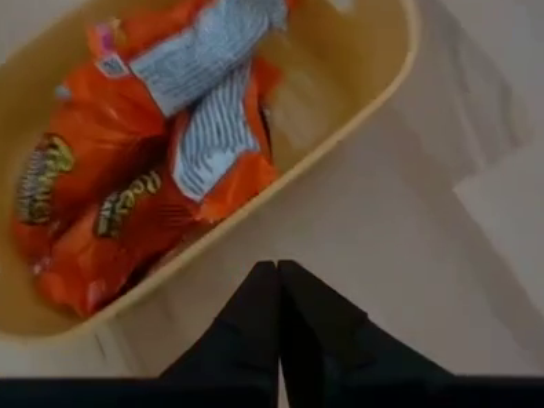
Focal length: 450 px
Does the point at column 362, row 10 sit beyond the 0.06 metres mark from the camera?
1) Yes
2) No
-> 1
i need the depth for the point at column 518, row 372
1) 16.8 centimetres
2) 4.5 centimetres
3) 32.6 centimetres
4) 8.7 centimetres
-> 1
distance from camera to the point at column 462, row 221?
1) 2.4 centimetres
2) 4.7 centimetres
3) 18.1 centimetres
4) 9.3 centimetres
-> 3
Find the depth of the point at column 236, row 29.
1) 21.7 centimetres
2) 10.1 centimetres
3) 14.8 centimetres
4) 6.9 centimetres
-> 3
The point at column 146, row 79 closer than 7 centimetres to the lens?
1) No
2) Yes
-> 1
